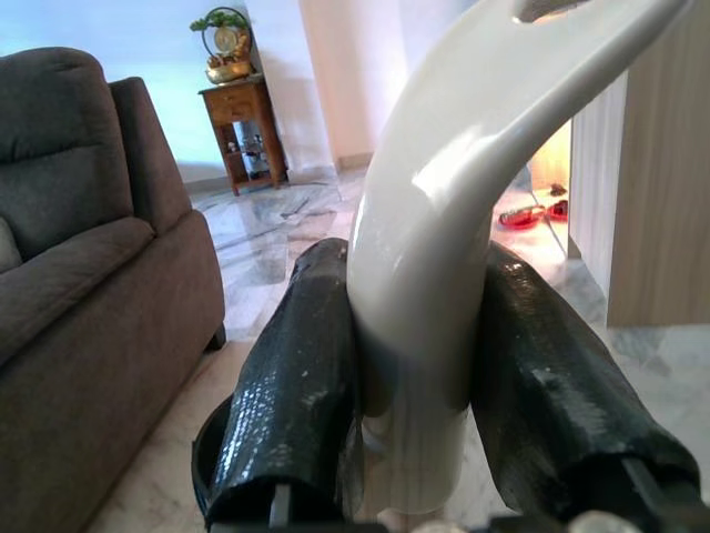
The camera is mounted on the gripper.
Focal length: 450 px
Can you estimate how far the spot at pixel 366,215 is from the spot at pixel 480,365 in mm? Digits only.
30
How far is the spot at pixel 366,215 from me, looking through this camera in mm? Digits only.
66
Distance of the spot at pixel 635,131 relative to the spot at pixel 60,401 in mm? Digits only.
1275
